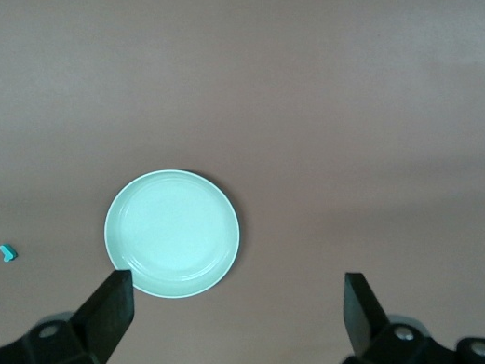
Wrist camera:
**What distance along the pointing axis separates the jaws from the blue plate at pixel (171, 227)?**
About 38.1 centimetres along the axis.

**For the next grasp on the blue plate at pixel (171, 227), shift left or shift right?**
left

